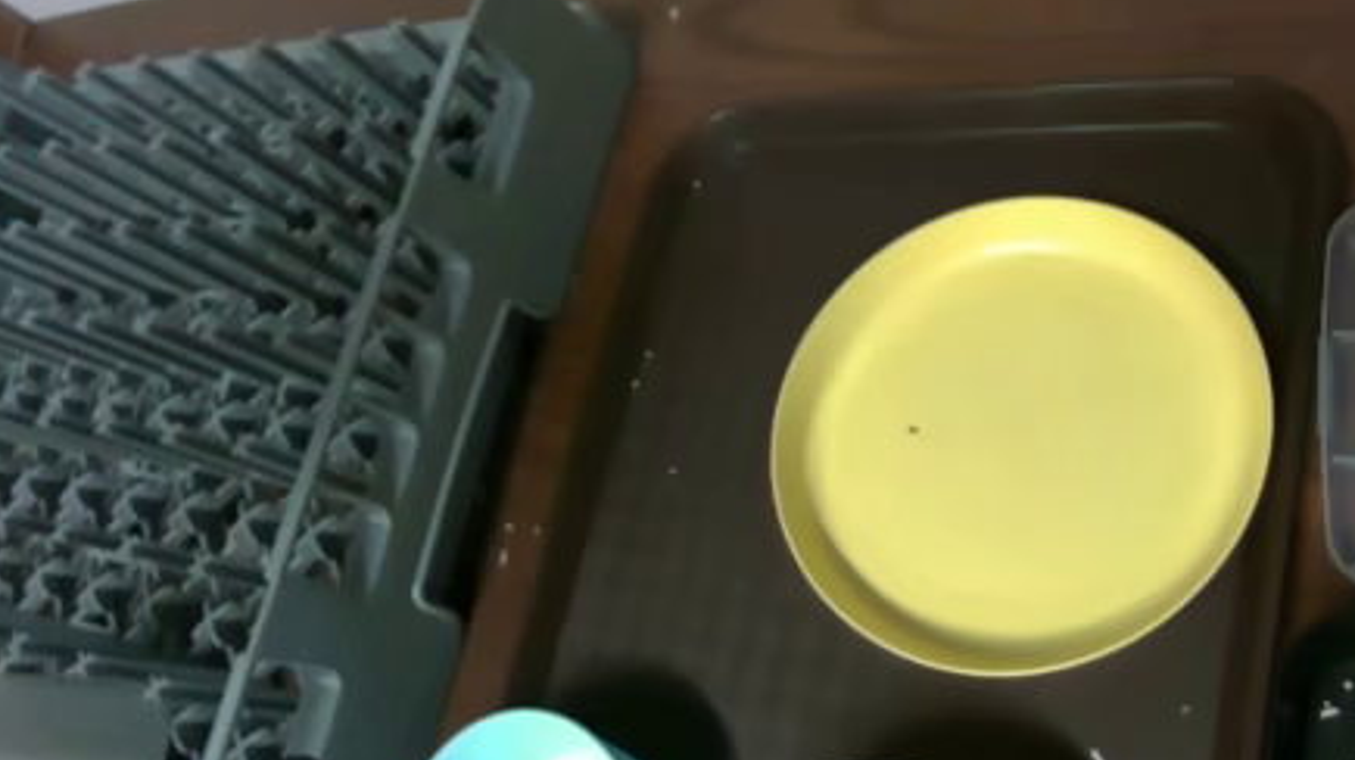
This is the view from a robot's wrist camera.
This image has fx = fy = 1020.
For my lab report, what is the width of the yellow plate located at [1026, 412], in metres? 0.184 m
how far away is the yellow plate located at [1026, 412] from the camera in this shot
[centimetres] 38.6 cm
